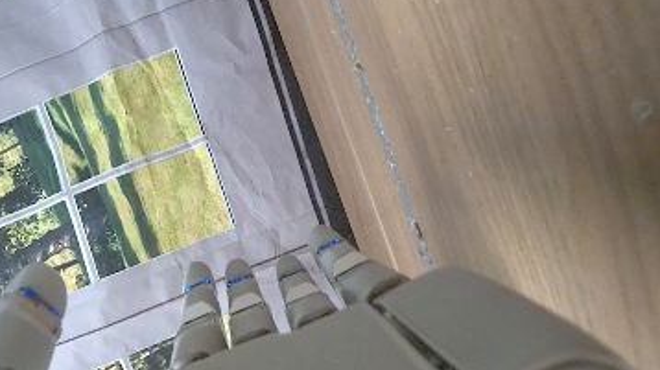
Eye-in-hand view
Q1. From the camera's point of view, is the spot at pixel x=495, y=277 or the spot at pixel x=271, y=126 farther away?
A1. The spot at pixel x=271, y=126, it's more distant.

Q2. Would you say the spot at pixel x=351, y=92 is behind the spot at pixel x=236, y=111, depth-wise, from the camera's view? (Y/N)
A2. N

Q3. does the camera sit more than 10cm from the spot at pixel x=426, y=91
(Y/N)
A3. Y

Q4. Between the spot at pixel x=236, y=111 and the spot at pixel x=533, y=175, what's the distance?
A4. Somewhere around 43.7cm.

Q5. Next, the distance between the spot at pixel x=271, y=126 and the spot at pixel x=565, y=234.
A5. Around 43.7cm.

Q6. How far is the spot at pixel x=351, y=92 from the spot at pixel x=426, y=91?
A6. 12.8cm or so.

